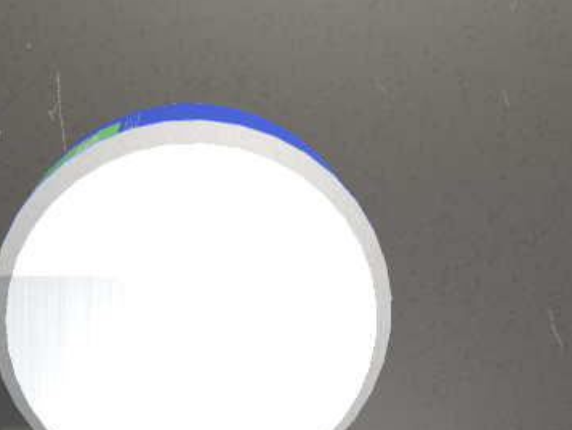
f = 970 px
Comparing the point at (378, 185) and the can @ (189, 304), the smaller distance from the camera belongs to the can @ (189, 304).
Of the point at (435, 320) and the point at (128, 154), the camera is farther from the point at (435, 320).
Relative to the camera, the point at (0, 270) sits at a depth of 19.5 centimeters.
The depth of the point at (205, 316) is 19.9 centimeters.
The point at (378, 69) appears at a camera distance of 22.6 centimeters.
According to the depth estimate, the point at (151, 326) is 19.8 centimeters from the camera.
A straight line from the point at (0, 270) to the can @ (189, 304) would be 4.0 centimeters long.
